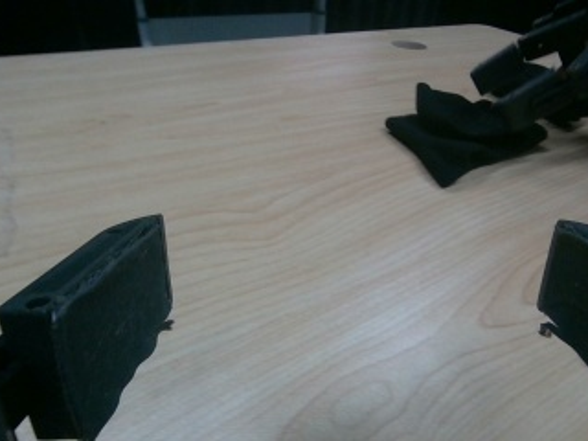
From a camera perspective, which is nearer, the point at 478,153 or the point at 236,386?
the point at 236,386

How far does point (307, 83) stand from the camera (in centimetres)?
40.4

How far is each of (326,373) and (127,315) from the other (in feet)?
0.30

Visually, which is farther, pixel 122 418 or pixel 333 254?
pixel 333 254

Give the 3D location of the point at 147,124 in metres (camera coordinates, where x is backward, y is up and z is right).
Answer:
(-0.313, 0.074, -0.112)

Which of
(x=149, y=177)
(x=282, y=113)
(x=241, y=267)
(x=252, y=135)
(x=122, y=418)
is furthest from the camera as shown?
(x=282, y=113)

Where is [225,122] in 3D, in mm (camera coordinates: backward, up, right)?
(-320, 78, -54)

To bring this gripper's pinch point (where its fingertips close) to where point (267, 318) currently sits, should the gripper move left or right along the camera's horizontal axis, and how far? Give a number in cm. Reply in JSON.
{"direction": "left", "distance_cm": 2.7}

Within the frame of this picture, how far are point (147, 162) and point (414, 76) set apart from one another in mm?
313

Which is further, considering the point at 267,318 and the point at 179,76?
the point at 179,76

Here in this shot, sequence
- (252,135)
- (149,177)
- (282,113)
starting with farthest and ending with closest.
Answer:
(282,113) > (252,135) > (149,177)

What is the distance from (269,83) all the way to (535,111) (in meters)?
0.24

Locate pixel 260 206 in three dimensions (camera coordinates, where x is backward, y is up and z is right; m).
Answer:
(-0.230, 0.008, -0.019)

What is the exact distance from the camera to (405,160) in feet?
0.92

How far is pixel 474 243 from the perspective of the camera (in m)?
0.21

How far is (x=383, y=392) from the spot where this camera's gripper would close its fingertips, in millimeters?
62

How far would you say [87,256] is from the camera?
74mm

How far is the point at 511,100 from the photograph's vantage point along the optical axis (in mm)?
247

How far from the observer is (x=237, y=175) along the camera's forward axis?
0.26 metres

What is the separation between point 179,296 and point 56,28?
5.021 ft

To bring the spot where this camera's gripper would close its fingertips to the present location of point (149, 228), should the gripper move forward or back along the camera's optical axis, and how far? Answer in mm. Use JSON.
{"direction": "back", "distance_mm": 27}

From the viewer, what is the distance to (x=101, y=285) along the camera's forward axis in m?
0.07

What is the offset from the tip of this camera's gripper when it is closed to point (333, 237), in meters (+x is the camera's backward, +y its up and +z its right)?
(-0.096, -0.002, 0.004)

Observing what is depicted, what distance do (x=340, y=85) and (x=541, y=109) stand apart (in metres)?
0.20

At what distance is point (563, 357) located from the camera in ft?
0.50

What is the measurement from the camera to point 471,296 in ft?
0.58

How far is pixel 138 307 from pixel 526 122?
10.37 inches
